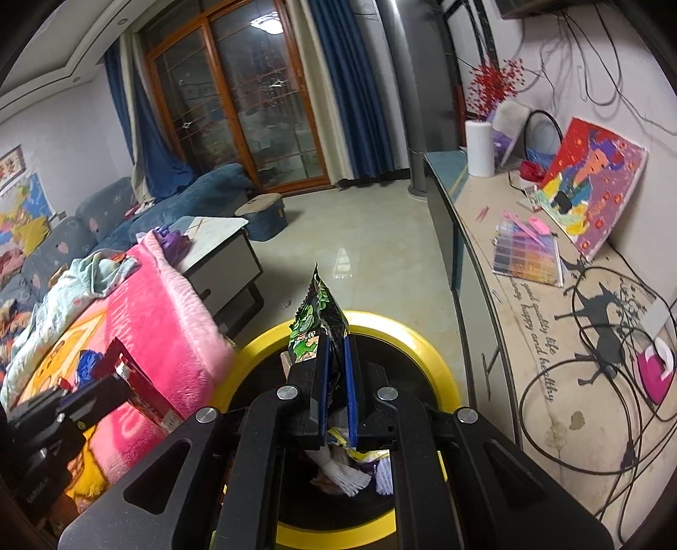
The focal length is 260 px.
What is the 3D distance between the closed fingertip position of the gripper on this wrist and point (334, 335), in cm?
1.2

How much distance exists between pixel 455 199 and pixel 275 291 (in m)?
0.924

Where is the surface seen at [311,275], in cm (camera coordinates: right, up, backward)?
(-12.5, 1.4, -130.0)

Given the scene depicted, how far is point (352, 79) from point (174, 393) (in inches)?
77.46

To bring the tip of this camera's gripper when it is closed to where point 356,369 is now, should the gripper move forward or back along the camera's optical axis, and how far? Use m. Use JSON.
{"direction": "back", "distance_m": 0.036}

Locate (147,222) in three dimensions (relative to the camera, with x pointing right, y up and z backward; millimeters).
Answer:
(-1512, 446, -1645)

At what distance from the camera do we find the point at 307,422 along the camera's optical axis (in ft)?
0.224

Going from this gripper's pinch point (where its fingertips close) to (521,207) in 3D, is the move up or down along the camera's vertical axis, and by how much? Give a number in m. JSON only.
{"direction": "up", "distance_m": 0.226}

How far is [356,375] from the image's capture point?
0.291 feet

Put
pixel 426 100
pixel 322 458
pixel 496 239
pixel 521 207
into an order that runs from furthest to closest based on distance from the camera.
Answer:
pixel 426 100
pixel 521 207
pixel 496 239
pixel 322 458

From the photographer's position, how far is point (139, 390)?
0.335 feet

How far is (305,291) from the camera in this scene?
1.215m

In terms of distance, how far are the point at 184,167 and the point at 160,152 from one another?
0.352 meters

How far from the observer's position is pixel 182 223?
1.193 metres

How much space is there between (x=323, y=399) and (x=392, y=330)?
21.6 cm

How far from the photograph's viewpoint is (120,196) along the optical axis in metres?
2.140

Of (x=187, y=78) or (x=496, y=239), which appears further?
(x=187, y=78)

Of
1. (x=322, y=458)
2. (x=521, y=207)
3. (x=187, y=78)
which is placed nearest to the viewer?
(x=322, y=458)

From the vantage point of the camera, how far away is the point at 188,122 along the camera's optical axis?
207.7cm

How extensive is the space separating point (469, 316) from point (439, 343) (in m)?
0.264

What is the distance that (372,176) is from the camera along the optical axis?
6.245 feet

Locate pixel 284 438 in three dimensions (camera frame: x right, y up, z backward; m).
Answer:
(-0.015, -0.047, -0.065)

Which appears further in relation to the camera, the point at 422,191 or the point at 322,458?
the point at 422,191

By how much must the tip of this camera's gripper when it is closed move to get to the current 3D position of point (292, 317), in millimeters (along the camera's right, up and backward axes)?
(-188, -131, -971)

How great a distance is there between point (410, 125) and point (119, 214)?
3.011m

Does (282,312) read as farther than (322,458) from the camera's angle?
Yes

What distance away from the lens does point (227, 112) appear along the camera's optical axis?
6.378 feet
